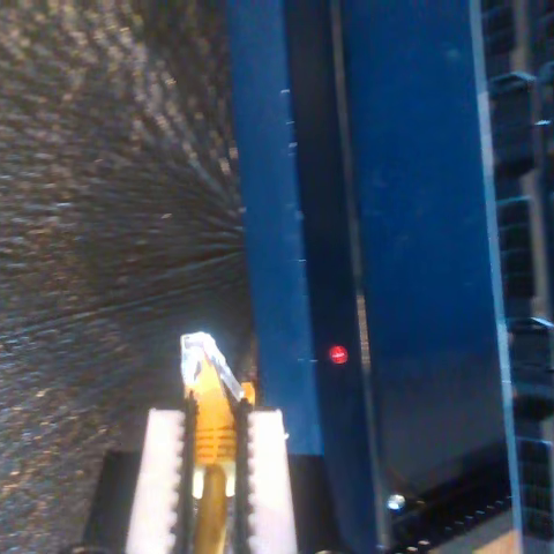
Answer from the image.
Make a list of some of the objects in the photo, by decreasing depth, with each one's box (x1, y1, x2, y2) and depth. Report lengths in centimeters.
- black plastic grid: [481, 0, 518, 75], 31.8 cm
- black plastic grid: [488, 72, 536, 175], 31.8 cm
- black plastic grid: [497, 197, 534, 299], 31.7 cm

